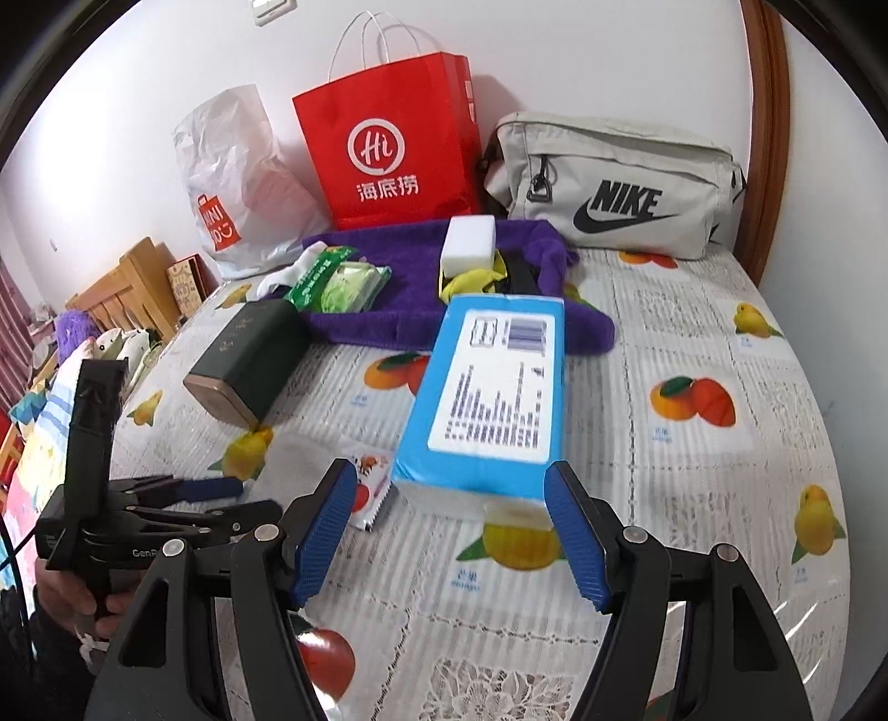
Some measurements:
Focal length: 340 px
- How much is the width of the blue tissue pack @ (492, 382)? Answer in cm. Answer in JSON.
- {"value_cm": 8.5}
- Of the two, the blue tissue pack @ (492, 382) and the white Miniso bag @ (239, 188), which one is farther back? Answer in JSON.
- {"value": "white Miniso bag"}
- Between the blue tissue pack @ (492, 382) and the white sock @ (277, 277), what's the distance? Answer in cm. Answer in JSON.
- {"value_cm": 31.5}
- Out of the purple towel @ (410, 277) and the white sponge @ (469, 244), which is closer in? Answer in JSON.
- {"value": "white sponge"}
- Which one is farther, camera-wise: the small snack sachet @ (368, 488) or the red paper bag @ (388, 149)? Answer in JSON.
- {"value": "red paper bag"}
